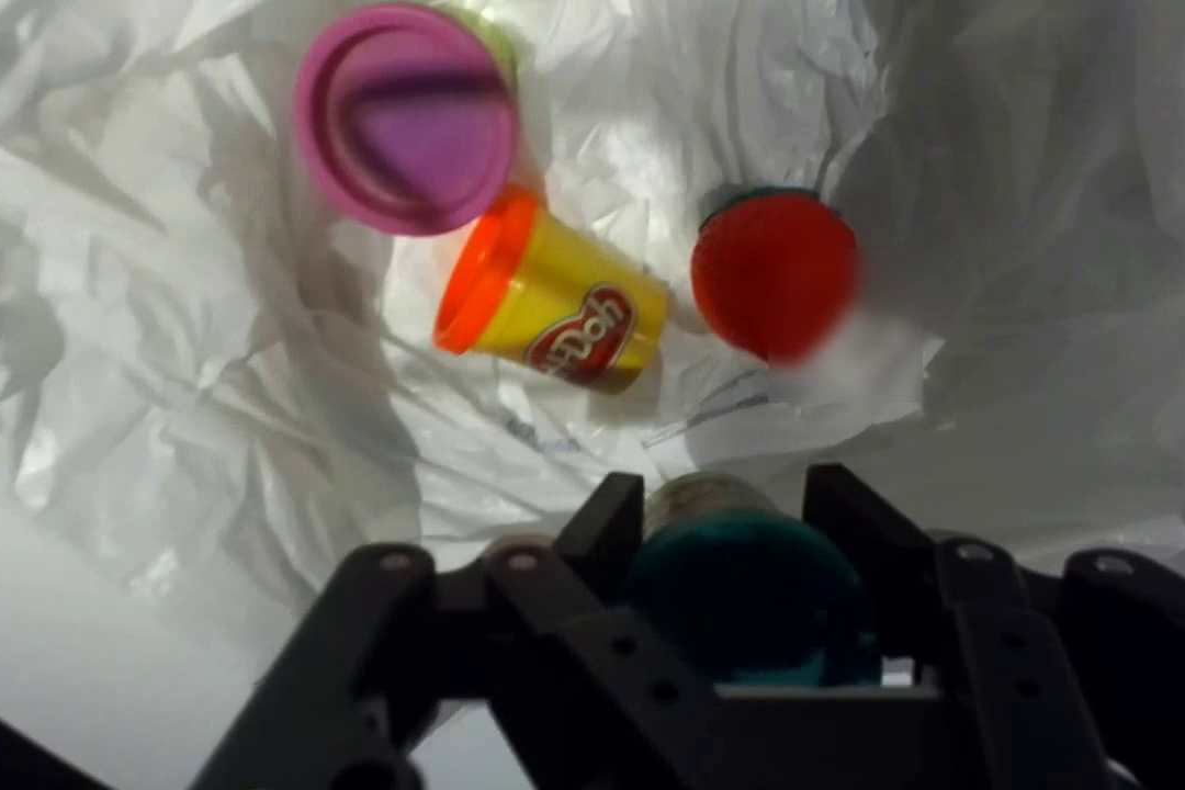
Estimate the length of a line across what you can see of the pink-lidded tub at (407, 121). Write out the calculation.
Physical size ≈ 5.0 cm
Edge pixels: (311, 173), (500, 66)
Size in the image = √((500 − 311)² + (173 − 66)²) = 217 px
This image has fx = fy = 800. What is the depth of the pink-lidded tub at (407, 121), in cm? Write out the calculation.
Depth = focal length × physical size / size in the image = 800 × 5.0 / 217 = 18.4 cm
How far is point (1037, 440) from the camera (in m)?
0.269
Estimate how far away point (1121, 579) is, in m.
0.115
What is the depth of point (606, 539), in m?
0.131
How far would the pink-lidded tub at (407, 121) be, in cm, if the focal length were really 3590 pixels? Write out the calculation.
Depth = focal length × physical size / size in the image = 3590 × 5.0 / 217 = 82.7 cm
